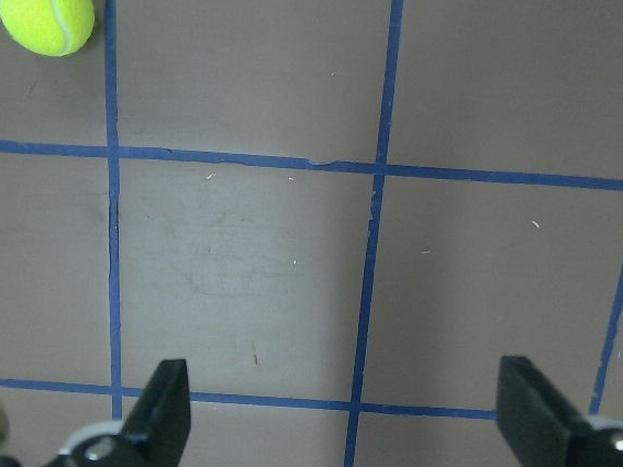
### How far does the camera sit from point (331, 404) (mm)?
511 mm

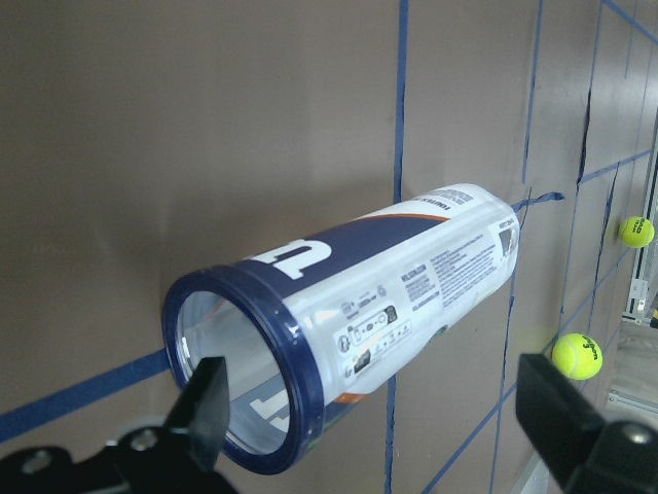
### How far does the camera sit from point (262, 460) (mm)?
171 mm

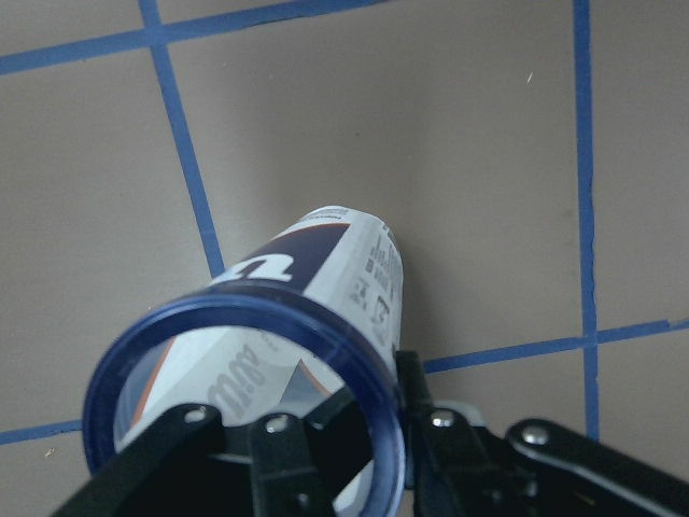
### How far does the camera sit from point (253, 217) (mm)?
316 mm

